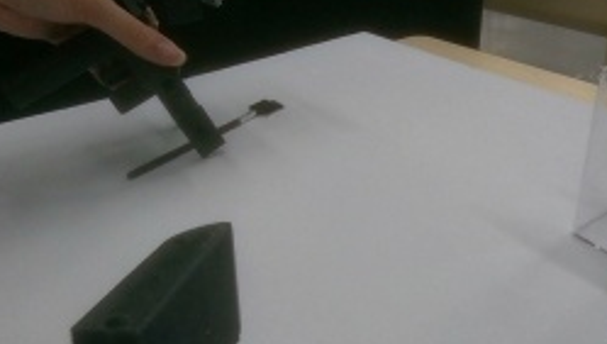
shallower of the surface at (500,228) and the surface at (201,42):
the surface at (500,228)
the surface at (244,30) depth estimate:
1438mm
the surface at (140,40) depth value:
385mm
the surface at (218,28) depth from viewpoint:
1401mm
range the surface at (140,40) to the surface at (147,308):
345mm
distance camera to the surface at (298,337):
259mm
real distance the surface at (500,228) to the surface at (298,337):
144mm
